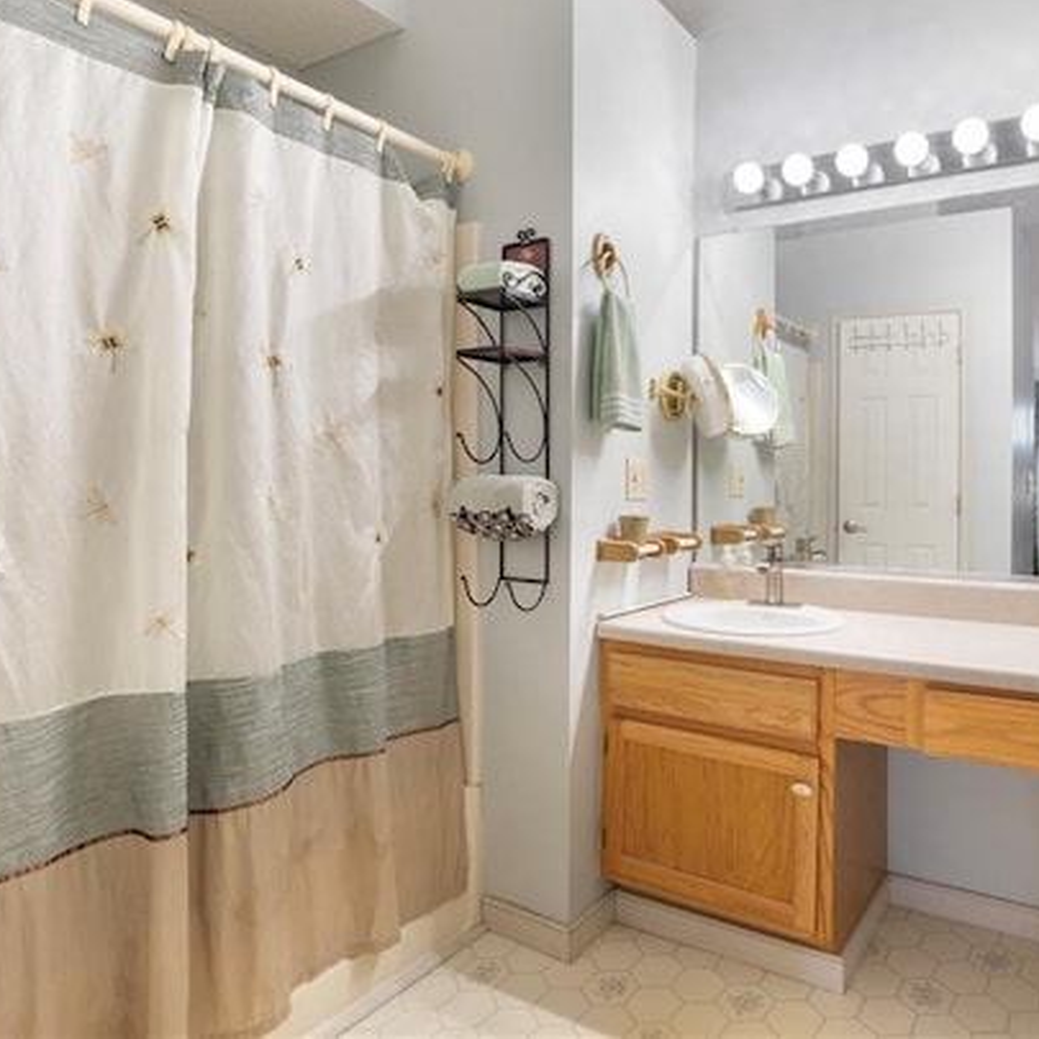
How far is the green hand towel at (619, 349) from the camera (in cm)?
195.4
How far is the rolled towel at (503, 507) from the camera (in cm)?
183.1
